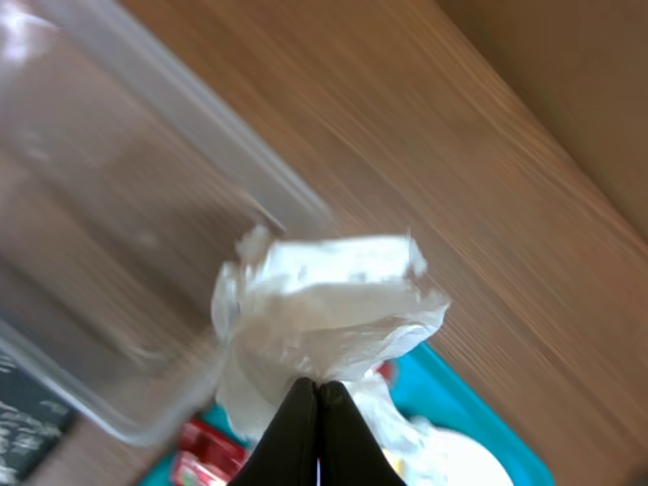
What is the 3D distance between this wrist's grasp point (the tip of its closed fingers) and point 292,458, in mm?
35

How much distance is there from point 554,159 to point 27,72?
19.00 inches

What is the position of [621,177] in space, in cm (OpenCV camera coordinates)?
(28.9, -6.4, 42.6)

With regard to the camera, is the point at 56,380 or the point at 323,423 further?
the point at 56,380

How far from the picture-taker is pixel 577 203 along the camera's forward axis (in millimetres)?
454

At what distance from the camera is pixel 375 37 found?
1.350 feet

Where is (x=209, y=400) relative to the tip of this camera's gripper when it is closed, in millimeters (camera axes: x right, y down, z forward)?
(-91, 93, 257)

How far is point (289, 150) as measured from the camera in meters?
0.383

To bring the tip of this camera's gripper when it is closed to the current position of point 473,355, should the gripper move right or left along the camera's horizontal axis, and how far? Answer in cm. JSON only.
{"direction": "right", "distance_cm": 14.2}

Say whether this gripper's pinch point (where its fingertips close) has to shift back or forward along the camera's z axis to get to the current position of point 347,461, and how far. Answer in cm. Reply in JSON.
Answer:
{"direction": "back", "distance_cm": 3.5}

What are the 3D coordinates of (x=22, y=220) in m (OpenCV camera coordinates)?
(-0.228, -0.017, 0.326)

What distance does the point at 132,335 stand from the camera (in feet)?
1.115

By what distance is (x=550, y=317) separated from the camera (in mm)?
437

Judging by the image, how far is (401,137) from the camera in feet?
1.346

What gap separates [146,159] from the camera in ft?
1.154

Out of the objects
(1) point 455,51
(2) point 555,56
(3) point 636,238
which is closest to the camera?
(2) point 555,56

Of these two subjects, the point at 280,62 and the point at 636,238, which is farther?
the point at 636,238

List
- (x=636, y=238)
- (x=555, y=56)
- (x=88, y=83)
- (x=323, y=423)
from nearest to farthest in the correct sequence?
1. (x=323, y=423)
2. (x=88, y=83)
3. (x=555, y=56)
4. (x=636, y=238)

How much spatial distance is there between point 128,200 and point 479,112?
33.4 centimetres

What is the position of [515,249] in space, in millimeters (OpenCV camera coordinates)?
(188, 6, 432)

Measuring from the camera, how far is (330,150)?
1.287 feet

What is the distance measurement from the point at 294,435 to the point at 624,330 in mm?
509

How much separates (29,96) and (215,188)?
0.513 feet

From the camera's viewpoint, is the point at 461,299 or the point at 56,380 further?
the point at 461,299

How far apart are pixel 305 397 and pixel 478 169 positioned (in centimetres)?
39.2

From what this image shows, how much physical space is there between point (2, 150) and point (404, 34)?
0.357 m

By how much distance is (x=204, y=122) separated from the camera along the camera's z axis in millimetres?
366
